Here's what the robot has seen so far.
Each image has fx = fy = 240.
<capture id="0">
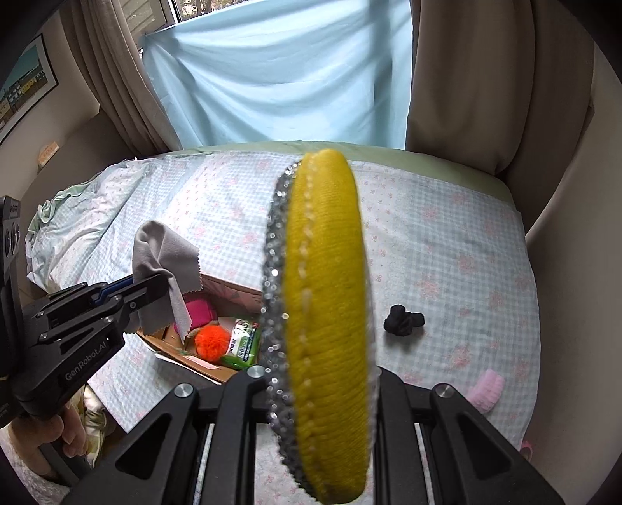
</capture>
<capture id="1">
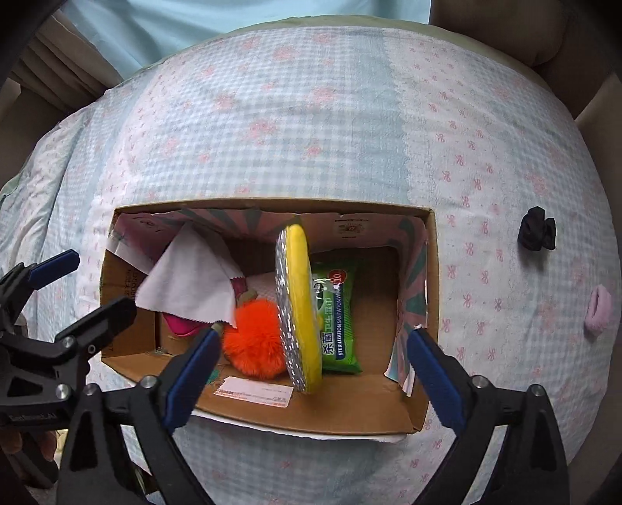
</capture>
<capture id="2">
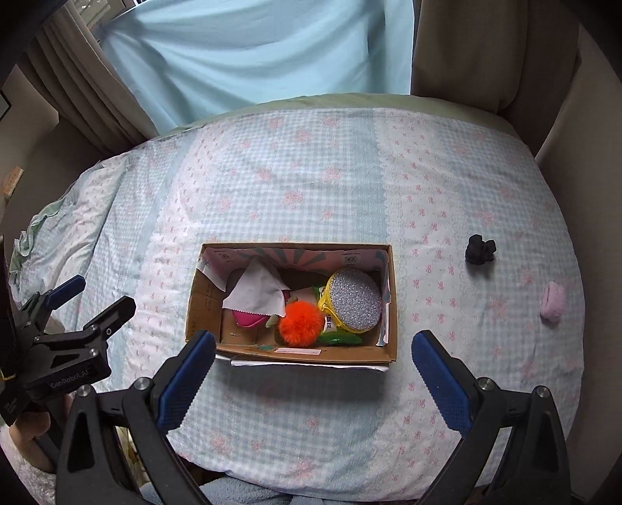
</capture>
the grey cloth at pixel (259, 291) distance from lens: 0.40 m.
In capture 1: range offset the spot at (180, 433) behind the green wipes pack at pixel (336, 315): 0.04 m.
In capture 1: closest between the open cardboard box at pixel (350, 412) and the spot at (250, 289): The open cardboard box at pixel (350, 412).
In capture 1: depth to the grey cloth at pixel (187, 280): 0.22 m.
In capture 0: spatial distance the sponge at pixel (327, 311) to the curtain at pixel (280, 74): 1.06 m.
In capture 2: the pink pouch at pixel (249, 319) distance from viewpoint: 0.39 m.
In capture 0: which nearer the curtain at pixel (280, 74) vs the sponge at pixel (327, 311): The sponge.
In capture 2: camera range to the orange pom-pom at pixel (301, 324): 0.35 m.
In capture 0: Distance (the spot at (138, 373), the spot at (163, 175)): 0.82 m.
